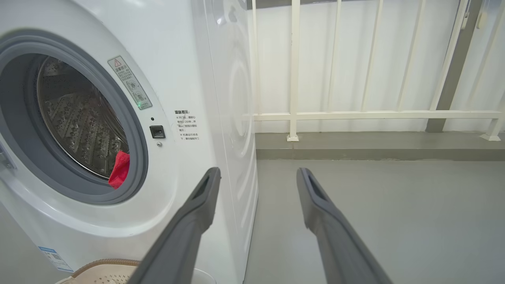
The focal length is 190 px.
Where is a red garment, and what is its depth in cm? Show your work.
Location: (121, 166)
Endpoints: (114, 188), (125, 153)
Span in pixels = √((125 − 114)² + (188 − 153)²) = 37 px
True span ≈ 7.7 cm
Depth = focal length × true span ÷ span in pixels = 190 × 7.7 ÷ 37 = 39.5 cm
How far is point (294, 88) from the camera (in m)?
0.997
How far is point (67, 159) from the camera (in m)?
0.449
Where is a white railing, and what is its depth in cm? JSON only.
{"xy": [399, 113], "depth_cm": 100.2}
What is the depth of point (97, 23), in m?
0.244
